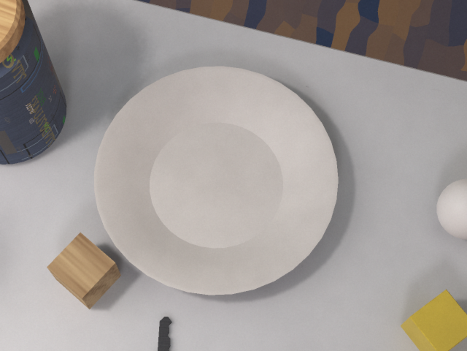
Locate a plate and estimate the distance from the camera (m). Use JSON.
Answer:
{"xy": [216, 180], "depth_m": 0.583}

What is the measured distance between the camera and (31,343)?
1.791ft

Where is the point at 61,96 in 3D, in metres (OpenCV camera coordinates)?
(-0.117, -0.054, 0.580)

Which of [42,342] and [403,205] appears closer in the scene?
[42,342]

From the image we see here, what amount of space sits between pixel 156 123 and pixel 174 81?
0.103 ft

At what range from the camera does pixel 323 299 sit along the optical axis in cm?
55.8

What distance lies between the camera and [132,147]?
1.909 ft

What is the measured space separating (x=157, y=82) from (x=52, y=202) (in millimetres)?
109

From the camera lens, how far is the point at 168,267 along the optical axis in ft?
1.799

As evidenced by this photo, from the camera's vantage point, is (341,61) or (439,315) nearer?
(439,315)

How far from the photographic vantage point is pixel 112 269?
21.15 inches

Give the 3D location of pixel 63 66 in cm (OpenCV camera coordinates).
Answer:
(-12.2, -7.9, 61.7)

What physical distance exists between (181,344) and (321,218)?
12.2 cm

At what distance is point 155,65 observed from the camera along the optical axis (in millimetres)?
618

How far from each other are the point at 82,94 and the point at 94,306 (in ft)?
0.503

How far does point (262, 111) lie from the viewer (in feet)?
1.947

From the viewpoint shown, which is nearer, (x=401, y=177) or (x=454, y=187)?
(x=454, y=187)

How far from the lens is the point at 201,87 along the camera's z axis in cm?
59.5
